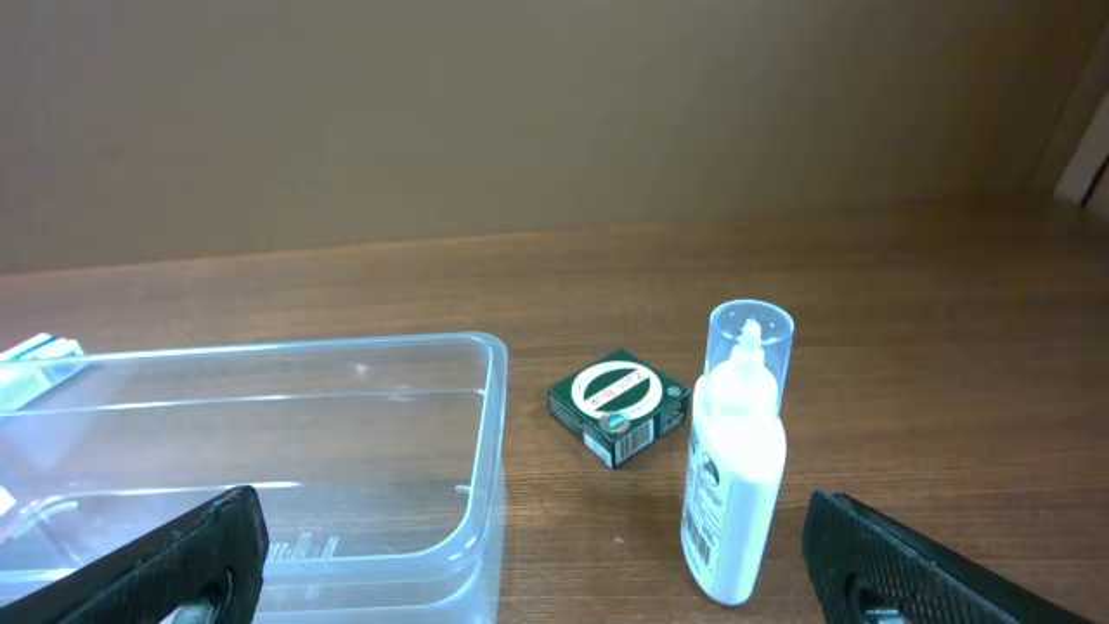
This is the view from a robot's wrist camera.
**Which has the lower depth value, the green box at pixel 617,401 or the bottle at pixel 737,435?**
The bottle

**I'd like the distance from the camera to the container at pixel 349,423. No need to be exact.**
Approximately 38cm

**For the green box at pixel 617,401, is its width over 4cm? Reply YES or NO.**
YES

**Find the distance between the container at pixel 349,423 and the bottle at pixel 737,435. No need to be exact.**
Approximately 27cm

